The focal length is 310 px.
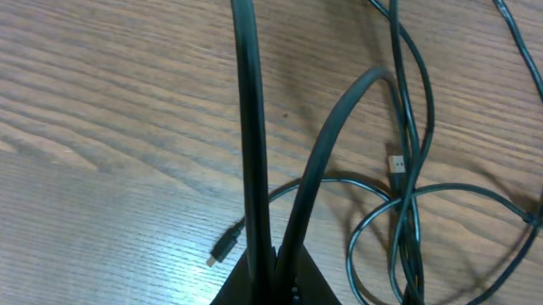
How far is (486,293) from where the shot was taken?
0.773 feet

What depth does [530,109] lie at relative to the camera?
0.776 feet

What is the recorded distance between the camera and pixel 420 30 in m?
0.234

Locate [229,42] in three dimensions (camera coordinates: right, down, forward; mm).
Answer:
(-32, -82, 231)

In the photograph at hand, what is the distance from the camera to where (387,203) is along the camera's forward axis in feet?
0.757

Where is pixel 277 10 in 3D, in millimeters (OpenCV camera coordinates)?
(4, -107, 231)

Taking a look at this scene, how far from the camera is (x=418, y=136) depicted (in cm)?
23.4

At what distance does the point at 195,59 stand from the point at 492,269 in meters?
0.282

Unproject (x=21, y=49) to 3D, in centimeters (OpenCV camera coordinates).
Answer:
(-18.5, -7.6, 22.8)

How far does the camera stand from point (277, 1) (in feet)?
0.759

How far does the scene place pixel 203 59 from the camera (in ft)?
0.756

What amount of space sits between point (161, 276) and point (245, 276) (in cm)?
18.9

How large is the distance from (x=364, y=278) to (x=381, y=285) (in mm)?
15

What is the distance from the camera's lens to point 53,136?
9.00 inches

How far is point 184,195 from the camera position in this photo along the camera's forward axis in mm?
231

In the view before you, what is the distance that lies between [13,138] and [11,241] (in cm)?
7.7

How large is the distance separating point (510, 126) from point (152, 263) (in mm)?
297

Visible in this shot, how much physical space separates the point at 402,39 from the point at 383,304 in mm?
206
